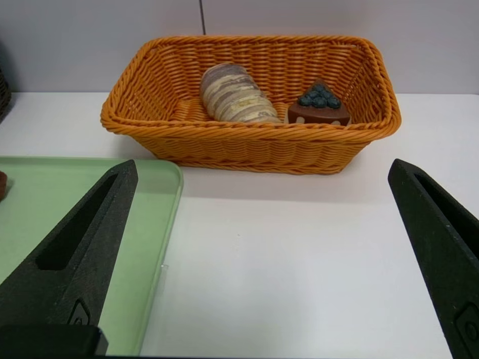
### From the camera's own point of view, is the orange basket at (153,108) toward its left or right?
left

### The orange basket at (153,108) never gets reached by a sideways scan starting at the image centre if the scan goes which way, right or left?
right

